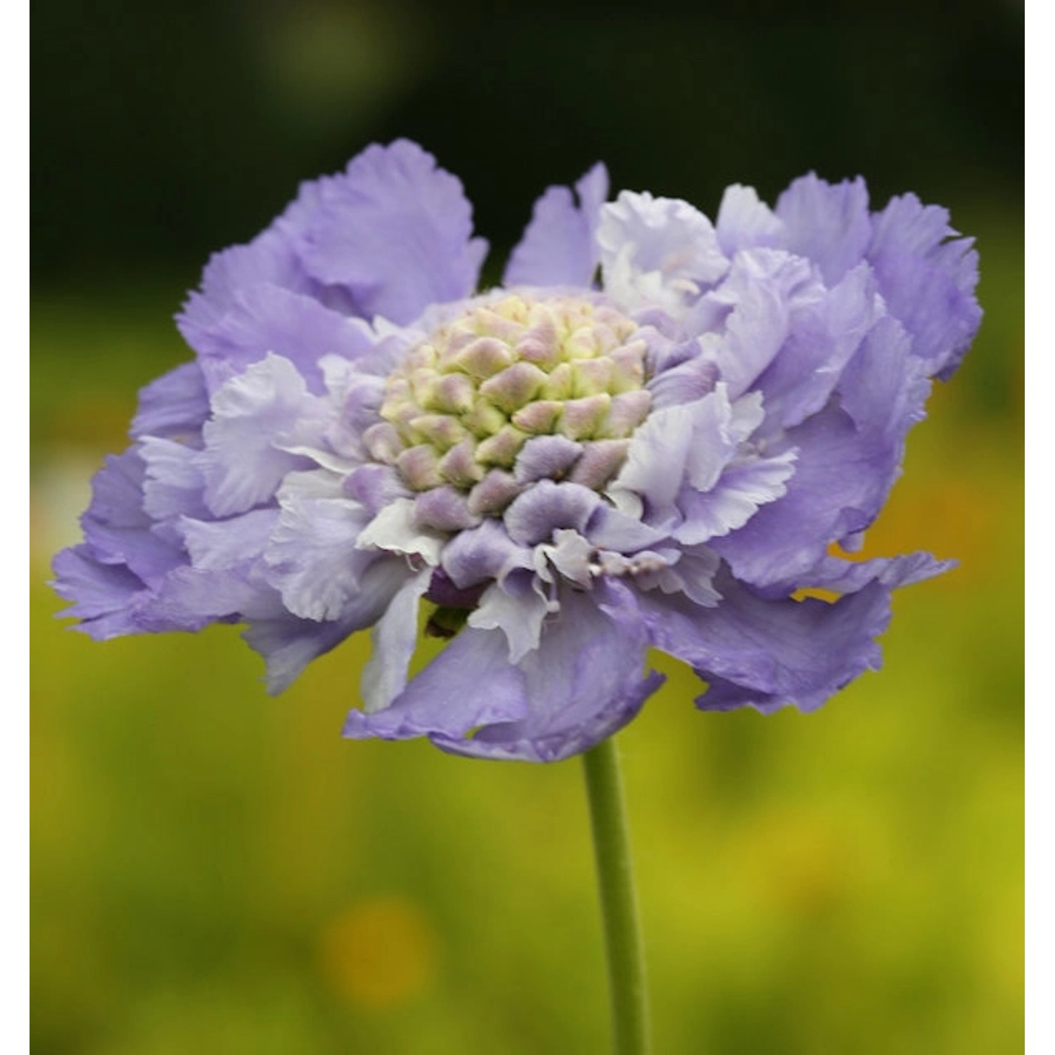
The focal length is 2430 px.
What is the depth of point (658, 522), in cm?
17.3
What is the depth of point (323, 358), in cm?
19.7
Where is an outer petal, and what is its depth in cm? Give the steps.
Pixel: (835, 466)
Edge pixels: (757, 586), (907, 337)
Span in pixels = sqrt((907 - 757)^2 + (586 - 337)^2) = 291 px
Physical span ≈ 2.1 cm
Distance = focal length * physical span / span in pixels = 2430 * 2.1 / 291 = 17.5 cm
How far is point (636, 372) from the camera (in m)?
0.18
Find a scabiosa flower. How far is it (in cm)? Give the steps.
Pixel: (536, 451)
Edge pixels: (86, 514), (954, 368)
Span in pixels = sqrt((954 - 86)^2 + (514 - 368)^2) = 880 px
Physical span ≈ 6.5 cm
Distance = focal length * physical span / span in pixels = 2430 * 6.5 / 880 = 17.9 cm
